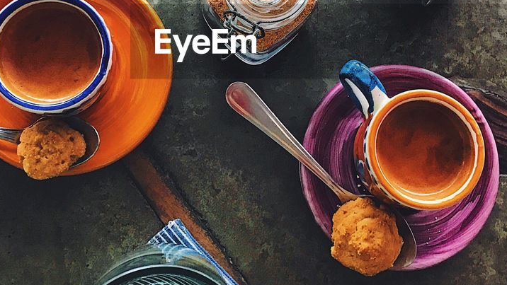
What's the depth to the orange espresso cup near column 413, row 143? 18.7 inches, roughly.
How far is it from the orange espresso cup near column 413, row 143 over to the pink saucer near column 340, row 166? The distance is about 2.1 inches.
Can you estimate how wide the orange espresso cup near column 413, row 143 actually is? Best guess: 2.5 inches.
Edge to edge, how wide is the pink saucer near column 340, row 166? Maybe 4.4 inches.
